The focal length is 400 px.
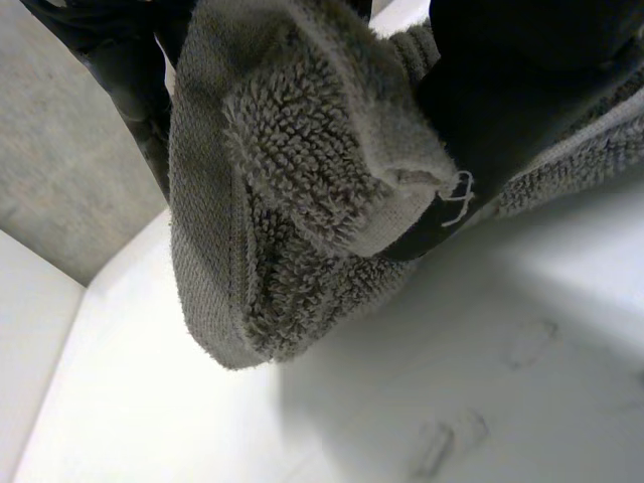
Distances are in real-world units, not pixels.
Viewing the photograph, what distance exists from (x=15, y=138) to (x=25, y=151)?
0.73 inches

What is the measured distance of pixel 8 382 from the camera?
0.385 metres

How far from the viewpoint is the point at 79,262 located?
591 millimetres

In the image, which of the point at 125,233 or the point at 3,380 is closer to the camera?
the point at 3,380

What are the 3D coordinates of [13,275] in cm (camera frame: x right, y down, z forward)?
(-38.6, 3.8, 48.9)

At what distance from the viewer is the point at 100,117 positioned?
1.775ft

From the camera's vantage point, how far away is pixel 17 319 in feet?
1.462

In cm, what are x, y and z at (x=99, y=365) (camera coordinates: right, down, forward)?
(-22.0, 11.9, 38.5)

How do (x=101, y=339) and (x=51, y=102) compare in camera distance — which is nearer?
(x=101, y=339)

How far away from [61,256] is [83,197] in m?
0.095

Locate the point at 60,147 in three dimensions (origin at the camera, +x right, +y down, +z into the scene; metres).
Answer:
(-0.359, -0.133, 0.536)

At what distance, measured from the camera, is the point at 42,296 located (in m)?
0.503

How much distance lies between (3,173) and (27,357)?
26.3 cm

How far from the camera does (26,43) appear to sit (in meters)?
0.488

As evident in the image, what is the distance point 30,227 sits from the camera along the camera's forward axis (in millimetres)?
554

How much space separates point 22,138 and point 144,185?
15.7 centimetres

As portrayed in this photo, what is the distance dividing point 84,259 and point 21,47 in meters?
0.287

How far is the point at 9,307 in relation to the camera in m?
0.448

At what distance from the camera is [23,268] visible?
51.3 cm

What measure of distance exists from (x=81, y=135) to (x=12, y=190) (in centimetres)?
11.8
